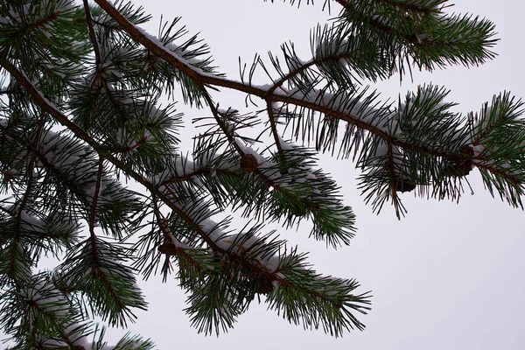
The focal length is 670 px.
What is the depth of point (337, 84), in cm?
107.4
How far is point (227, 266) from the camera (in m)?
1.048
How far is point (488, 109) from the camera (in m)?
0.964
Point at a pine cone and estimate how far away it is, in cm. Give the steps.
Pixel: (460, 163)
Endpoints: (449, 175), (472, 149)
Size in pixels = sqrt((472 - 449)**2 + (175 - 149)**2) = 35 px
Actual size ~ 5.0 cm
Distance = focal length * actual size / size in pixels = 670 * 5.0 / 35 = 95.7 cm
